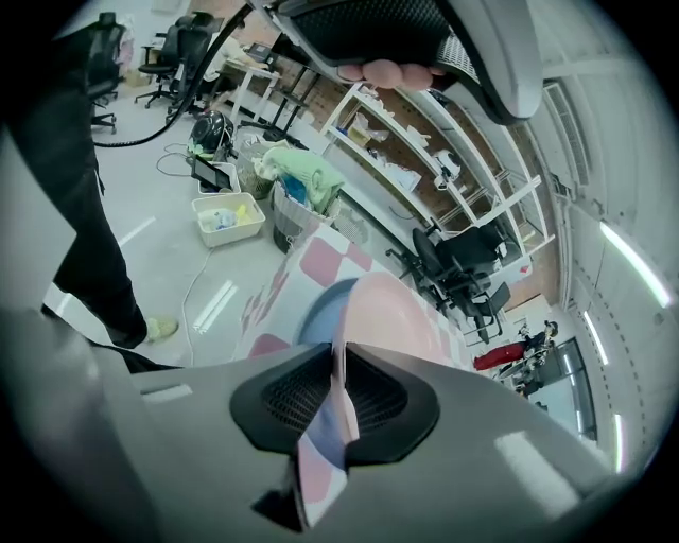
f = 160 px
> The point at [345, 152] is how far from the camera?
Roughly 1.893 meters.
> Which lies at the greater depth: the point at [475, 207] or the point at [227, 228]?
The point at [475, 207].
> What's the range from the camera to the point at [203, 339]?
Roughly 0.526 meters.
